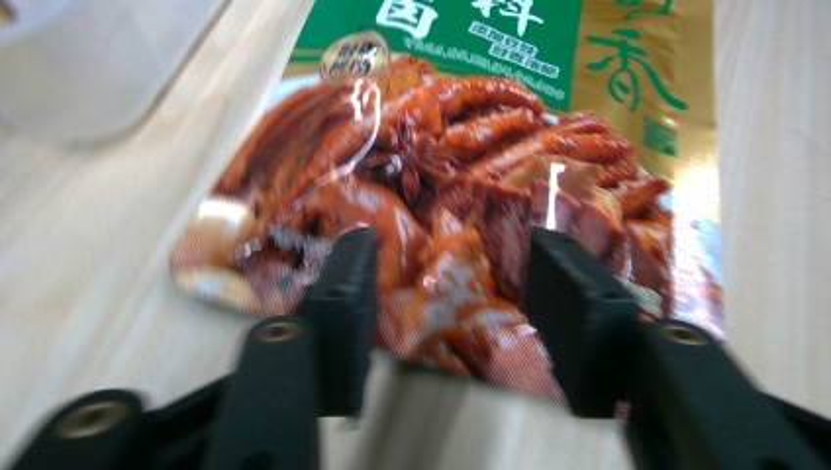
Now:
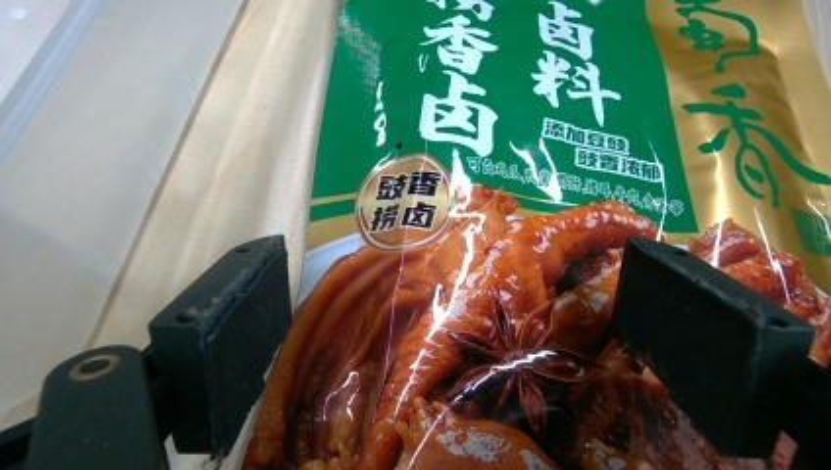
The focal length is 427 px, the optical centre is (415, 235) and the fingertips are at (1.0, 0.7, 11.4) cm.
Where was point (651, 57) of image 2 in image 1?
[576, 2]
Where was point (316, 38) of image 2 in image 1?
out of view
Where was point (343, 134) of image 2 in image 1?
[325, 13]
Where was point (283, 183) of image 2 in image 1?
[285, 47]
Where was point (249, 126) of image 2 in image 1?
[271, 9]
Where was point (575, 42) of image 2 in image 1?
out of view
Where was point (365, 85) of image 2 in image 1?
out of view
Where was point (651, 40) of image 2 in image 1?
out of view
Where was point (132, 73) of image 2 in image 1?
out of view
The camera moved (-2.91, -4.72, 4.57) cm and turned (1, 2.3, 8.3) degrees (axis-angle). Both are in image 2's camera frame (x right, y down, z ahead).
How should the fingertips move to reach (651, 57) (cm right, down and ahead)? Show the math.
Same point in image 1: (576, 2)
Lens distortion: small
Corrected for the turn = (576, 2) rotated by (-1, -2.3, -8.3) degrees = (522, -5)
Disparity in x = 522 - 651 = -129 px
Pixels from centre = 522 - 415 = 107 px
Depth = (focal length * move right - pixels from centre * move ahead) / disparity = (427 * (-2.91) - 107 * 4.57) / (-129) = (-1242.57 - 488.99) / (-129) = -1731.56 / (-129) = 13.4 cm
Right of the camera = (x - centre x) * depth / focal length = (651 - 415) * 13.4 / 427 = 7.4 cm
Down from the camera = (y - centre y) * depth / focal length = (57 - 235) * 13.4 / 427 = -5.6 cm
From the fingertips = (right, down, depth) - fingertips = (7.4, -5.6, 13.4) - (1.0, 0.7, 11.4) = (6.4, -6.3, 2.0) cm
Between the fingers? no
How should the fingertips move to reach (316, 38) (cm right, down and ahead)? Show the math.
Same point in image 1: out of view, so can't triangulate
Estimated depth ~ 14.2 cm
Right of the camera = (x - centre x) * depth / focal length = (316 - 415) * 14.2 / 427 = -3.3 cm
Down from the camera = (y - centre y) * depth / focal length = (38 - 235) * 14.2 / 427 = -6.6 cm
From the fingertips = (right, down, depth) - fingertips = (-3.3, -6.6, 14.2) - (1.0, 0.7, 11.4) = (-4.3, -7.3, 2.8) cm
Between the fingers? no
